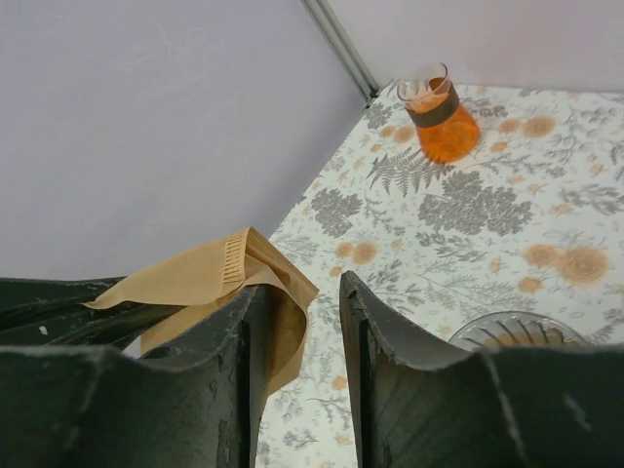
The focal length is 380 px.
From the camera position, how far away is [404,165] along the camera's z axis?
64.4 cm

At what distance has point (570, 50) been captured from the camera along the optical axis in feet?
1.597

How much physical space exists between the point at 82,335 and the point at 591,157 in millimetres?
557

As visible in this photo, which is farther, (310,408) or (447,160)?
(447,160)

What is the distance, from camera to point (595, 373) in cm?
3.3

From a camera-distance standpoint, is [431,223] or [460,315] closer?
[460,315]

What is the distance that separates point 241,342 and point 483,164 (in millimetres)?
548

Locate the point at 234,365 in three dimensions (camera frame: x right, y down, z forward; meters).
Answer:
(-0.017, 0.029, 0.085)

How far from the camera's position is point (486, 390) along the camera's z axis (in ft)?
0.132

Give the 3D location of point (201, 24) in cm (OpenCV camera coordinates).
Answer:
(-17.5, -33.7, 60.7)

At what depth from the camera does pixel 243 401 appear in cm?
9.7

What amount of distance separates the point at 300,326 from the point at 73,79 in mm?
569

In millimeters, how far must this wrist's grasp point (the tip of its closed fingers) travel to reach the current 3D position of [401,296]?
398

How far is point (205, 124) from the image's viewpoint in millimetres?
665

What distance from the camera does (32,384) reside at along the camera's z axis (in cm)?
3.2

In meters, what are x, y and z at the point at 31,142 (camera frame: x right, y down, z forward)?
(-0.390, -0.130, 0.529)

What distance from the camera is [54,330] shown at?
0.395 ft

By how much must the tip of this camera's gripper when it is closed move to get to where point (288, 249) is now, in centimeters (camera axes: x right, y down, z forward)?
(-3.9, 0.8, 55.3)

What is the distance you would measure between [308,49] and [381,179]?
30.2cm

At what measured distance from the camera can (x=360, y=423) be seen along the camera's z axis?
0.360ft

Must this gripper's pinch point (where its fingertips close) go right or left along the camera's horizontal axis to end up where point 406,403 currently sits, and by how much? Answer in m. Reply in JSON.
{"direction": "right", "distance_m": 0.017}

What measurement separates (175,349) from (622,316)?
0.447 m

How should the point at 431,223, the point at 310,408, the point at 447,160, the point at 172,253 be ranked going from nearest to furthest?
the point at 310,408
the point at 431,223
the point at 447,160
the point at 172,253

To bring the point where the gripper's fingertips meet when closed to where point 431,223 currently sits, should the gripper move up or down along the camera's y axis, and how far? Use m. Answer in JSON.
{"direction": "up", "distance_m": 0.034}

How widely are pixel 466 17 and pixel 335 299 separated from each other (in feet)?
1.483

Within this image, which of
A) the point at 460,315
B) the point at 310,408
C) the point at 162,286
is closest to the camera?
the point at 162,286

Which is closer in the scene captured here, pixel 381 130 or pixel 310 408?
pixel 310 408
